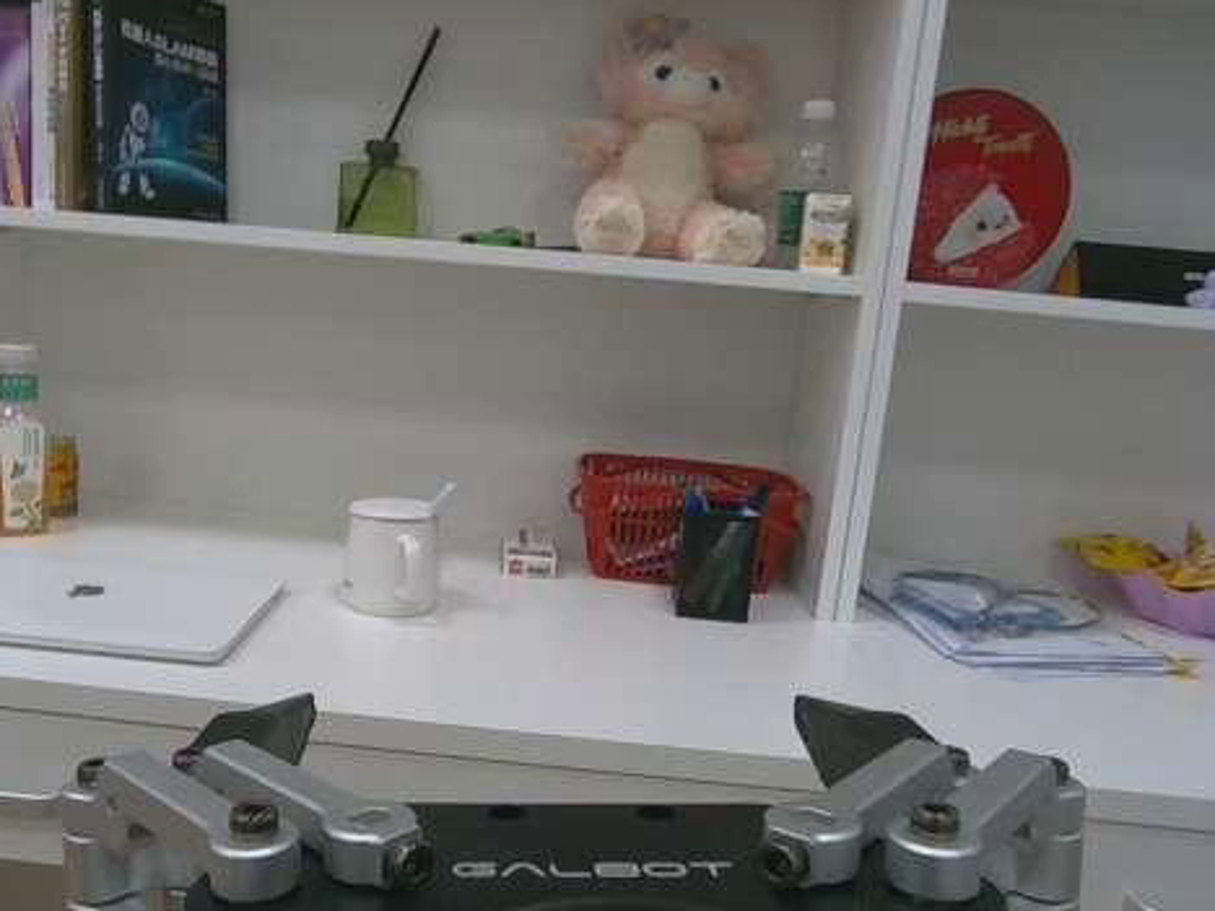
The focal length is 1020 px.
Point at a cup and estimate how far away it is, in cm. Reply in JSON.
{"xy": [390, 533], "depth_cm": 92.1}
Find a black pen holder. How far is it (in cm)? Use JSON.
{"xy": [717, 538], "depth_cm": 99.2}
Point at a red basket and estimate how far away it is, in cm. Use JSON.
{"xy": [626, 499], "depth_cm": 108.5}
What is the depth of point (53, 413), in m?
1.273
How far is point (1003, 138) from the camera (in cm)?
109.8
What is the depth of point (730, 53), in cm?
111.6
